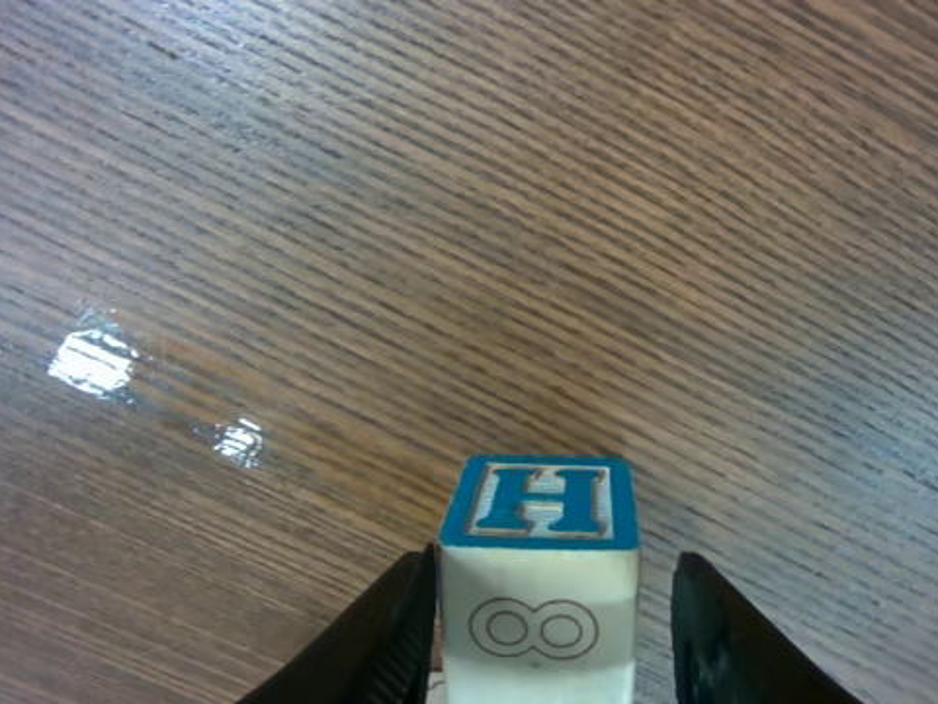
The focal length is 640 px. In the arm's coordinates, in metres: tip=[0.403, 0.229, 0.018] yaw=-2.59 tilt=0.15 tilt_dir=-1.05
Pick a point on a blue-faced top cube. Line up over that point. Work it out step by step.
Blue-faced top cube: at (540, 501)
Spot straight below the gripper: (551, 583)
Offset right in the image ≈ -0.001 m
Offset up in the image ≈ 0.009 m
Image right, in the arm's axes = (cos(yaw), sin(yaw)) = (cos(-2.59), sin(-2.59)) = (-0.852, -0.524)
Image up, in the arm's axes = (-sin(yaw), cos(yaw)) = (0.524, -0.852)
Move = offset right * image right + offset up * image up = -0.001 * (-0.852, -0.524) + 0.009 * (0.524, -0.852) = (0.006, -0.007) m
Goal = tip + move = (0.403, 0.229) + (0.006, -0.007) = (0.409, 0.222) m
Distance to move = sqrt(0.006^2 + (-0.007)^2) = 0.009 m
Lined up before moving (within 0.02 m)? 0.009 < 0.02, so yes
